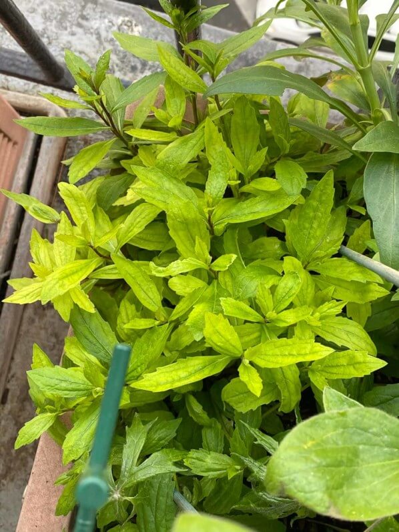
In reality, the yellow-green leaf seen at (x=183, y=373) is 2.1 centimeters wide.
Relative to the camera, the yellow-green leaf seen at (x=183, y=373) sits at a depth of 58.6 centimeters.
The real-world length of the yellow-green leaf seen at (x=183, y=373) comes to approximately 8.5 centimeters.
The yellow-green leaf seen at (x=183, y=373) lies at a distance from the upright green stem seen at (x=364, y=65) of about 34.9 centimeters.
